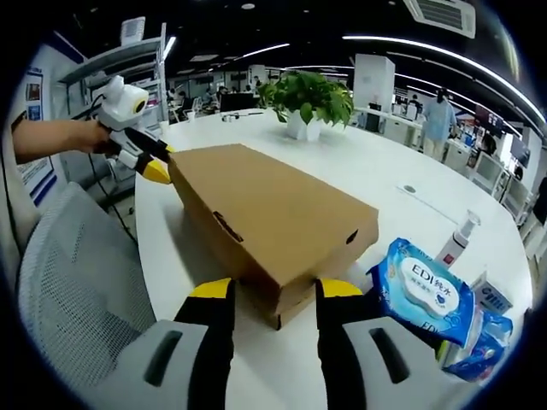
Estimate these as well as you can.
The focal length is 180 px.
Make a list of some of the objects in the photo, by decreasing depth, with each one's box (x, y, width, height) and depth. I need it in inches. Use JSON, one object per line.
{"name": "black monitor", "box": [221, 93, 35, 19], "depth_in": 103.1}
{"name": "green potted plant", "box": [259, 72, 95, 69], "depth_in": 21.8}

